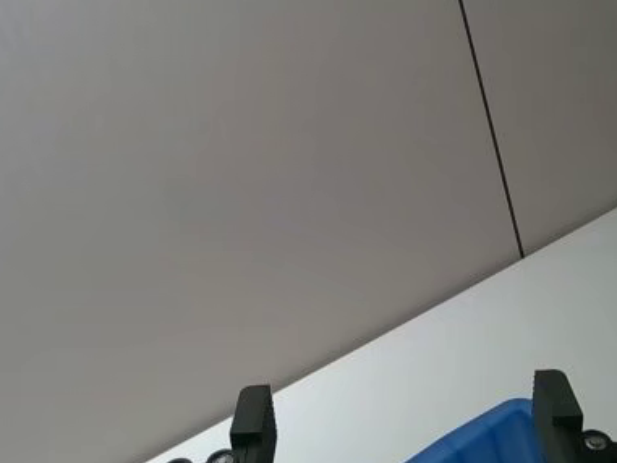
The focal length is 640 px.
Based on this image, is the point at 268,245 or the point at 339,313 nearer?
the point at 268,245

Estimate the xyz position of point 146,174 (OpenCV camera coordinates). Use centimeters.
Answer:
(-11.9, -4.3, 48.6)

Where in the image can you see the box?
[497, 452]

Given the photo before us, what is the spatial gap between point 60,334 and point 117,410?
7.7 cm

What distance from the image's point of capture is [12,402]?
1.587 feet

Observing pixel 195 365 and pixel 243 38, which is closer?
pixel 243 38

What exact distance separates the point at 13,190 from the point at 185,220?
120 millimetres

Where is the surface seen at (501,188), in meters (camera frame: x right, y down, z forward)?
(0.187, -0.041, 0.605)

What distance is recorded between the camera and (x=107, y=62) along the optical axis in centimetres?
46.0

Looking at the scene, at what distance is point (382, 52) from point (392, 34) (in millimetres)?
18

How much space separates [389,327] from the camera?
59.5 centimetres

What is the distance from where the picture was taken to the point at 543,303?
544 millimetres

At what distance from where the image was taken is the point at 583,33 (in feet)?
1.962

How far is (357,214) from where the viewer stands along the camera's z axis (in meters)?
0.556

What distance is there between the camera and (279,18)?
496mm

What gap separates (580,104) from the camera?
61.7cm

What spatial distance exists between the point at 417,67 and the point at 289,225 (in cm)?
17.8
